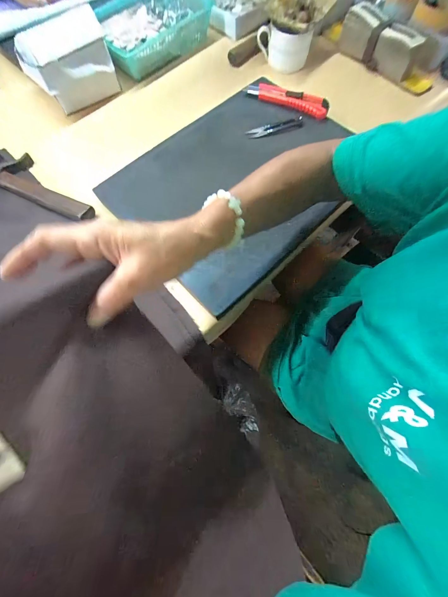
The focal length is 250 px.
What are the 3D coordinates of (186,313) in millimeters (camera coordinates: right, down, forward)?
(-53, 21, 357)

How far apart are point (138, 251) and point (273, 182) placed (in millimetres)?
148

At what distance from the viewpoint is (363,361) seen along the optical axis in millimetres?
257

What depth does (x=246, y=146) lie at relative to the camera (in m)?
0.45

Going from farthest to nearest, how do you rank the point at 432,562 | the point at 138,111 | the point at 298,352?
the point at 138,111 > the point at 298,352 > the point at 432,562

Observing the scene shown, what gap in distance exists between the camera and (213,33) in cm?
56.0

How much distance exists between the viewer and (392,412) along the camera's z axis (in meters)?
0.19

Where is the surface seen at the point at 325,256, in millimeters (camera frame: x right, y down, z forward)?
(205, -83, 505)

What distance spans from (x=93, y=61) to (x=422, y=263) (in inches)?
23.34

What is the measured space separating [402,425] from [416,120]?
0.25 meters

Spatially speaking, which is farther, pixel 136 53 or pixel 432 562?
pixel 136 53

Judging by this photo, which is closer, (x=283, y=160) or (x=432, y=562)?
(x=432, y=562)

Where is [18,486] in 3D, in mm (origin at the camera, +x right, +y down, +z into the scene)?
(-137, 126, 168)

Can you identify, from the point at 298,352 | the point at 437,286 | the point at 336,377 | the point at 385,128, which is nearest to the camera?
the point at 437,286

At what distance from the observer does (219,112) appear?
1.496 ft

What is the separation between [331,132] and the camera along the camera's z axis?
43.3cm

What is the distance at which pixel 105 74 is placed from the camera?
0.47 metres

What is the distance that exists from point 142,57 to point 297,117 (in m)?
0.33

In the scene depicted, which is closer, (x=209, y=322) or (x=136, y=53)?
(x=209, y=322)

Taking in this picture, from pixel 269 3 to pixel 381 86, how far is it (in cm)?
27.5

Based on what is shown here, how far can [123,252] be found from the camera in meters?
0.18

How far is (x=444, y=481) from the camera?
148mm

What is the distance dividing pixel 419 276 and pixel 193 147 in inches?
15.91
